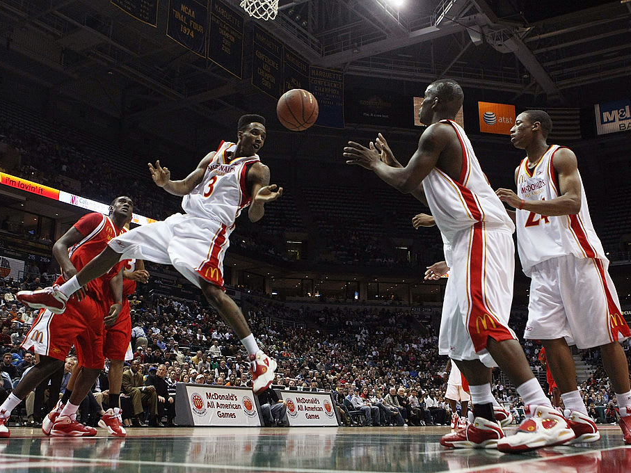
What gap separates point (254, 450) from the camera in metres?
2.98

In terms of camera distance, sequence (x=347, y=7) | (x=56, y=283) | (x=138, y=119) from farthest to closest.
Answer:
(x=138, y=119) → (x=347, y=7) → (x=56, y=283)

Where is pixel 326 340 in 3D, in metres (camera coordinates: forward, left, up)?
(25.54, -0.47, -4.43)

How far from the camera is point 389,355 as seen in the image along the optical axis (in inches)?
991

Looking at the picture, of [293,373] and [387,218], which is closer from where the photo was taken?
[293,373]

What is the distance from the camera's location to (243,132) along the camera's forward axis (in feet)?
13.7

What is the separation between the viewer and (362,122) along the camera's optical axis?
23602 millimetres

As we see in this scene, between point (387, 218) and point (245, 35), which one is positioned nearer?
point (245, 35)

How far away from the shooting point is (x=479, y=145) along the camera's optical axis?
2971cm

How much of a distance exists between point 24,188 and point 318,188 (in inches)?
595

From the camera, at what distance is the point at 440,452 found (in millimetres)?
2796

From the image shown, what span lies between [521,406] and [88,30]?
17.1 metres

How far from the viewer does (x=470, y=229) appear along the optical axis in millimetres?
3008

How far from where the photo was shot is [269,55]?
59.6 ft

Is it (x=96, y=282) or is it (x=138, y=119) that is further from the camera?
(x=138, y=119)

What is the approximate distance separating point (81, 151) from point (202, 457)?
22.9 meters

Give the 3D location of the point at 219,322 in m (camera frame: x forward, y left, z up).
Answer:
(21.32, 3.42, -3.06)

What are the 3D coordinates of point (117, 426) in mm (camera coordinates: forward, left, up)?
(4657, 1541, -1483)

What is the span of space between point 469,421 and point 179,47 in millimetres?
19463

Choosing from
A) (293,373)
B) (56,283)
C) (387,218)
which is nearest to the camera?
(56,283)

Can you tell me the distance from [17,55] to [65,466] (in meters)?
22.6

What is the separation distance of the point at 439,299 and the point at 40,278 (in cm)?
2264

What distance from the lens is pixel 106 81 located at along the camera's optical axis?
2413cm
